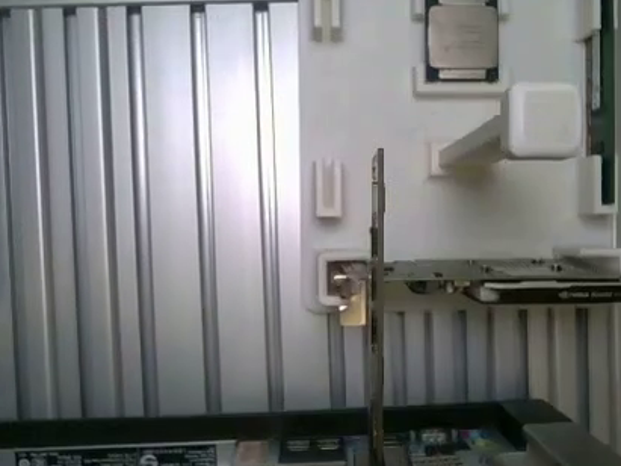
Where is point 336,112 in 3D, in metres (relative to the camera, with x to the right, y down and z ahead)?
(0.016, -0.073, 0.365)

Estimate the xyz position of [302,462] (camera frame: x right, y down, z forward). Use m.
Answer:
(-0.004, 0.124, 0.319)

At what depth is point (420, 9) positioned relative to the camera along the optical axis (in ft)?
1.161

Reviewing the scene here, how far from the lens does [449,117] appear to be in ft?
1.194

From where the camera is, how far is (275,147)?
37.3 centimetres

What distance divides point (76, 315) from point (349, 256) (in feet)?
0.570

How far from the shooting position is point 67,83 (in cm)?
37.5

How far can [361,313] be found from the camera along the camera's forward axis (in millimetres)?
360

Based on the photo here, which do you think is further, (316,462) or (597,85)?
(597,85)

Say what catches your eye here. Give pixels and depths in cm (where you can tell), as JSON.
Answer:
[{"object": "square silver processor chip", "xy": [460, 38], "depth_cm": 35.1}, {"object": "ram", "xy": [376, 329]}]

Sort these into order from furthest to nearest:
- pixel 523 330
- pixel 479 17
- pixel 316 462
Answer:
pixel 523 330 → pixel 479 17 → pixel 316 462

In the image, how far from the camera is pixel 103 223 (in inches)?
14.62

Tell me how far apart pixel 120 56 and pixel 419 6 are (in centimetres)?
18.5

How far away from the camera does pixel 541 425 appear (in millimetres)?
316

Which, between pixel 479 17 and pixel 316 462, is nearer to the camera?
pixel 316 462

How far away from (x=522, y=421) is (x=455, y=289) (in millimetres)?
90

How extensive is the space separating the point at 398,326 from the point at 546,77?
0.592 feet

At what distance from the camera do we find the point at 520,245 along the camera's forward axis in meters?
0.365
